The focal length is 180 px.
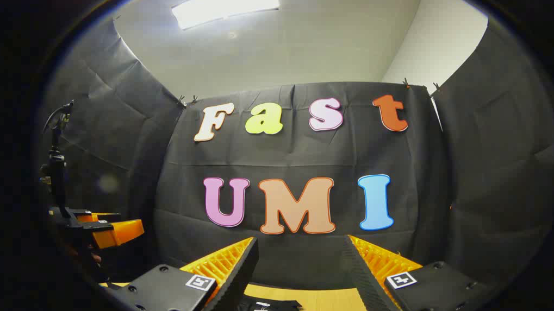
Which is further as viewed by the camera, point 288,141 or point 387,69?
point 387,69

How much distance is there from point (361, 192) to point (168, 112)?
1.391 metres

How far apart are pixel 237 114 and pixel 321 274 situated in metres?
1.100

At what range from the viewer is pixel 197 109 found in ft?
4.014

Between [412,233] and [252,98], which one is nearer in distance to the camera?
[412,233]

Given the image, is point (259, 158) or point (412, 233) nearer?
point (412, 233)

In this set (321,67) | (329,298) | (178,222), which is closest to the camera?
(329,298)

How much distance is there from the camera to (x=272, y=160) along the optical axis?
896mm

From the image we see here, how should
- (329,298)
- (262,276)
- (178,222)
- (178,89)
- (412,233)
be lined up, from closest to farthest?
(329,298), (412,233), (262,276), (178,222), (178,89)

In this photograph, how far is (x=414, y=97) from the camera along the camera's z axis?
780mm

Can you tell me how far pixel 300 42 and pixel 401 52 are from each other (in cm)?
117.1

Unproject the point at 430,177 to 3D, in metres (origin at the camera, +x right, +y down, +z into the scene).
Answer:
(0.730, 0.096, 0.621)

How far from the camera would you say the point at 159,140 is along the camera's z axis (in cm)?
105.7

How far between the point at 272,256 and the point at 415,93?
4.267 ft

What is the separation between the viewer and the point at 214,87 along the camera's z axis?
2361 millimetres

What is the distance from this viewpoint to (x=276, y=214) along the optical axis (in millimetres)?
774

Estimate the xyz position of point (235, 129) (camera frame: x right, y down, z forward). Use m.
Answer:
(-0.247, -0.175, 1.033)

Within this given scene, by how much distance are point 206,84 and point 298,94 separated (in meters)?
1.865

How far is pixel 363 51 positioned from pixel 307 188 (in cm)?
201.7

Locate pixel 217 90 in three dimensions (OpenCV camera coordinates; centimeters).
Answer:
(-90.7, -111.9, 242.8)

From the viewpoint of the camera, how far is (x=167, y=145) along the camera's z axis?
1140 millimetres

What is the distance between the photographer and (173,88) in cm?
227.0

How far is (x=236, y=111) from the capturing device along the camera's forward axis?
1.098 m
